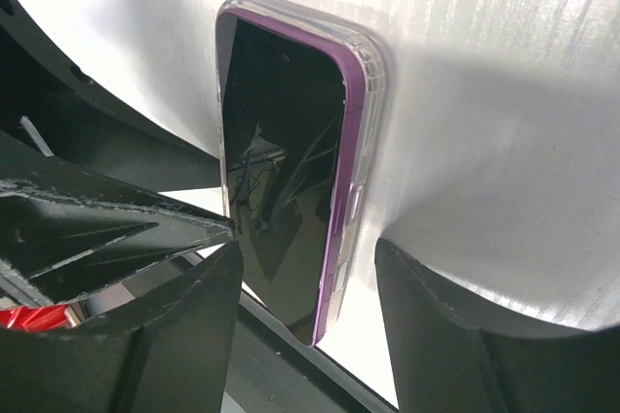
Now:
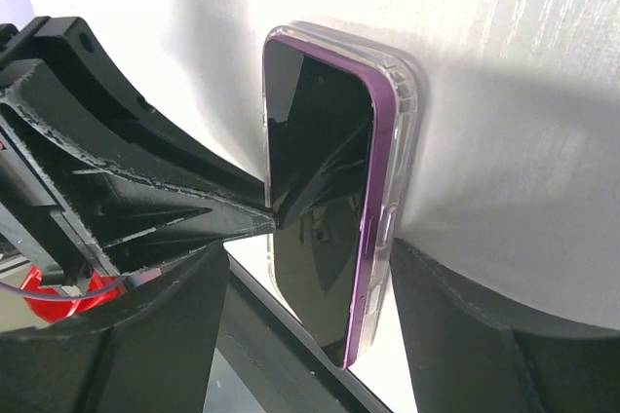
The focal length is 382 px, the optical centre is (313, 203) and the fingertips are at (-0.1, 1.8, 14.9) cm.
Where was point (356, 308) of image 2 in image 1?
[325, 286]
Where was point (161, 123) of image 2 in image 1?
[100, 95]
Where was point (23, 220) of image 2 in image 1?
out of view
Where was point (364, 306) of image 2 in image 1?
[332, 284]
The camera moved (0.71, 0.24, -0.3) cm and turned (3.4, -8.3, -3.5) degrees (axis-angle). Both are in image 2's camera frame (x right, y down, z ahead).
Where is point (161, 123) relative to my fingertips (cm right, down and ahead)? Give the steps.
Match in image 1: (100, 95)
Lens distortion: too large to triangulate
Depth by eye ≈ 17.4 cm
Right of the camera = (x - centre x) · depth / focal length = (161 - 313) · 17.4 / 382 = -6.9 cm
Down from the camera = (y - centre y) · depth / focal length = (123 - 203) · 17.4 / 382 = -3.6 cm
Offset = (right, down, depth) - fingertips = (-6.9, -3.6, 17.4) - (-0.1, 1.8, 14.9) = (-6.8, -5.4, 2.5) cm
Between the fingers? no
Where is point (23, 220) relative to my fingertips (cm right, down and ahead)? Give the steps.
Match in image 1: out of view, so can't triangulate
Depth by eye ≈ 14.3 cm
Right of the camera = (x - centre x) · depth / focal length = (23 - 313) · 14.3 / 382 = -10.9 cm
Down from the camera = (y - centre y) · depth / focal length = (220 - 203) · 14.3 / 382 = 0.6 cm
Offset = (right, down, depth) - fingertips = (-10.9, 0.6, 14.3) - (-0.1, 1.8, 14.9) = (-10.8, -1.2, -0.6) cm
Between the fingers? no
